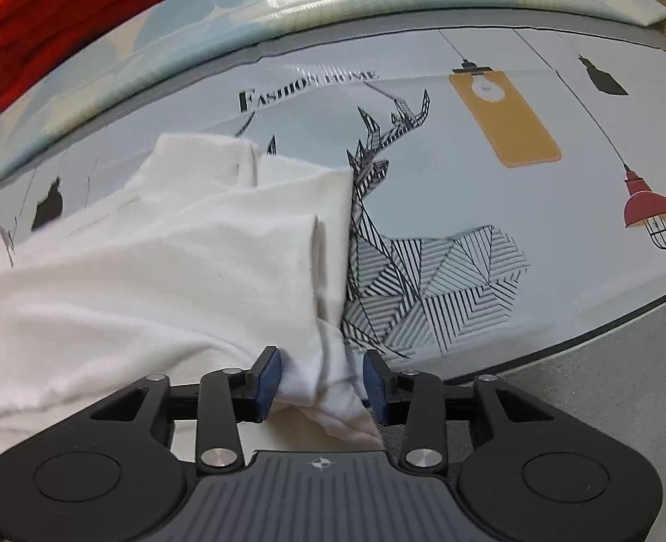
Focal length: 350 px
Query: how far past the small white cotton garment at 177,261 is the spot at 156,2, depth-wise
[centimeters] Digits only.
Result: 20.7
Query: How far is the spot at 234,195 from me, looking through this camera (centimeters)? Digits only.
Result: 21.6
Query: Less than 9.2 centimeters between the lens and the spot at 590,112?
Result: No.
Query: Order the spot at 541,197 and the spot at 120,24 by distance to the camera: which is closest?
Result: spot at 541,197
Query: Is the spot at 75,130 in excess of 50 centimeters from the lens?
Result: No.
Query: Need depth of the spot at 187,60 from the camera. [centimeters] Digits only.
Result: 31.2
